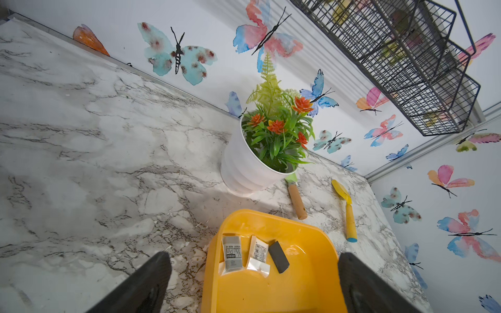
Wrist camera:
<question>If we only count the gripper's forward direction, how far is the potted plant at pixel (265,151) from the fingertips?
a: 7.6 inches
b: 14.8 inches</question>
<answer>a: 7.6 inches</answer>
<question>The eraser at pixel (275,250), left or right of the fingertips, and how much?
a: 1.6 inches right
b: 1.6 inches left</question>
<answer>a: 1.6 inches right</answer>
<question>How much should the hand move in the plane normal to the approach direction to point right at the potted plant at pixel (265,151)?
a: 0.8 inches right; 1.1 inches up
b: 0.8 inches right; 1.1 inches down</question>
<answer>b: 0.8 inches right; 1.1 inches down</answer>
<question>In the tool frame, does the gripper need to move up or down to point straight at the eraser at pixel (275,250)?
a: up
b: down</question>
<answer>b: down</answer>
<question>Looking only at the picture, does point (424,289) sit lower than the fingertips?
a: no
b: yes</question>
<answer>b: yes</answer>
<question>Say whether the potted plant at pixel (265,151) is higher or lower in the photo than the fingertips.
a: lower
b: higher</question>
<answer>b: higher</answer>
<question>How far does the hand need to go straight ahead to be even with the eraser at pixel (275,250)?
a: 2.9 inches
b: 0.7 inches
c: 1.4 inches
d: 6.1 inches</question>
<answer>d: 6.1 inches</answer>
